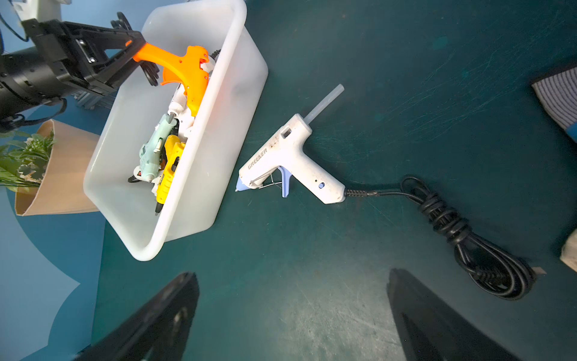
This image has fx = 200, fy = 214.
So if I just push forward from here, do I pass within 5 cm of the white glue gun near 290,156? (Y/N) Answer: Y.
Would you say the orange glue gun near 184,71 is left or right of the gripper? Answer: The answer is left.
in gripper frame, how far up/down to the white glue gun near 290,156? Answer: You'd move 0.03 m down.
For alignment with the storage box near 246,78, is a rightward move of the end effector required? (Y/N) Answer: N.
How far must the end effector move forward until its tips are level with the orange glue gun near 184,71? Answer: Approximately 0.30 m.
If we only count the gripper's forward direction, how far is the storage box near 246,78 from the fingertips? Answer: 0.32 m forward.
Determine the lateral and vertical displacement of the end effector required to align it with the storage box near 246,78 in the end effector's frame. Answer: Go 0.08 m left and 0.06 m up.
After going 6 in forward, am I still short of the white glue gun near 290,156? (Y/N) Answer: Y.
